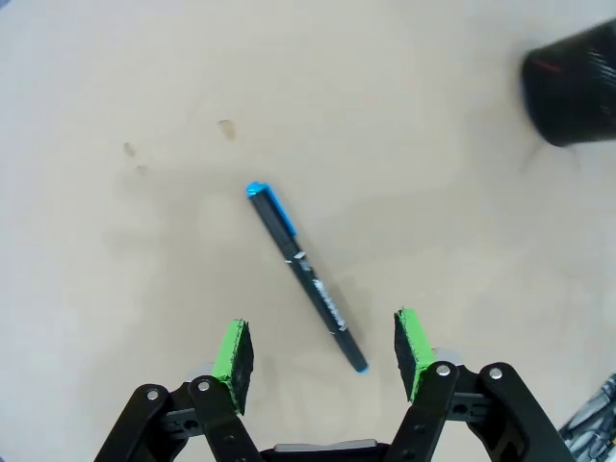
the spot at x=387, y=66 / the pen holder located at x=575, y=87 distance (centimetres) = 12.4
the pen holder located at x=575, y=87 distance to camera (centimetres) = 15.7
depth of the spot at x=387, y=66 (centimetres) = 19.1
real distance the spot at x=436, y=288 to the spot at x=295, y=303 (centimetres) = 9.1
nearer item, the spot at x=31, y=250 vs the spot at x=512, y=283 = spot at x=31, y=250
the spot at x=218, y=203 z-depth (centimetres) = 18.8
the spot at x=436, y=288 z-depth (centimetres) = 21.3
